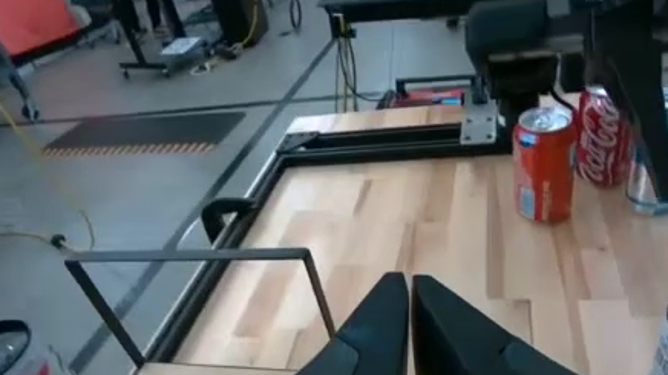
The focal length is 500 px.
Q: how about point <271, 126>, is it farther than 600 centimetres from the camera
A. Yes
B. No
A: B. No
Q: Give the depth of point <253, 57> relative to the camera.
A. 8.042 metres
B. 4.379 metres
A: B. 4.379 metres
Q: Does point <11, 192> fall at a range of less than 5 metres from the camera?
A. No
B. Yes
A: B. Yes
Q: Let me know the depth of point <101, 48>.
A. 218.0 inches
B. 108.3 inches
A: A. 218.0 inches
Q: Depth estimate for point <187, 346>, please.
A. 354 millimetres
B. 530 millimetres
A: B. 530 millimetres
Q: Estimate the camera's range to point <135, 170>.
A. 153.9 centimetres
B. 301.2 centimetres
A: B. 301.2 centimetres
